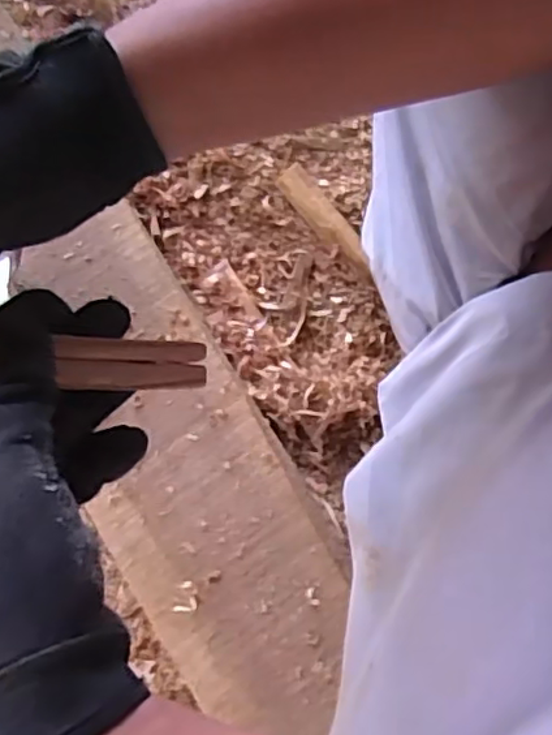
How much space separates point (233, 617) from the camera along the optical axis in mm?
465

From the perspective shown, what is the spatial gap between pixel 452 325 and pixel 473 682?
0.649 ft

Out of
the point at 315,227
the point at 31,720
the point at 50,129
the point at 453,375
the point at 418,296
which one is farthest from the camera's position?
the point at 315,227

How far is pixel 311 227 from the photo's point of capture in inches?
20.52

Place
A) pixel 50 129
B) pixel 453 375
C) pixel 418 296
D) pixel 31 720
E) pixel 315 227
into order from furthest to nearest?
pixel 315 227
pixel 418 296
pixel 453 375
pixel 50 129
pixel 31 720

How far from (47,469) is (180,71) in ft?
0.488

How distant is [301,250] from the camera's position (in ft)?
1.721

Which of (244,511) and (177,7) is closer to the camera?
(177,7)

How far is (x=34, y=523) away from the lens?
240 millimetres

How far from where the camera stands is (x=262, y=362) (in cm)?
51.7

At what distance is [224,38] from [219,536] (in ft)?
1.001

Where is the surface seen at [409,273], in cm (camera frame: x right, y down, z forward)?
(8.3, -6.0, 44.8)

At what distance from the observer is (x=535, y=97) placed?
1.151ft

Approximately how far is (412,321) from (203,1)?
0.830 ft

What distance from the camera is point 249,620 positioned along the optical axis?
1.527 ft

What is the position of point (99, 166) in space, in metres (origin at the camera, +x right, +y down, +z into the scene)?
(-0.068, -0.078, 0.275)

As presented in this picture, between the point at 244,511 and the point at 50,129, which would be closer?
the point at 50,129

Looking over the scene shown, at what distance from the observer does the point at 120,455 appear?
0.320 metres

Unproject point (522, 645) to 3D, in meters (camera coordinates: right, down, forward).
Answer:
(0.097, 0.106, 0.305)

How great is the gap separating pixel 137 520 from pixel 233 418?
0.272ft

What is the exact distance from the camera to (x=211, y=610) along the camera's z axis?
18.30 inches

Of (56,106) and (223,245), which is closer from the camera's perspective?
(56,106)

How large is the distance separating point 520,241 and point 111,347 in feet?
0.781
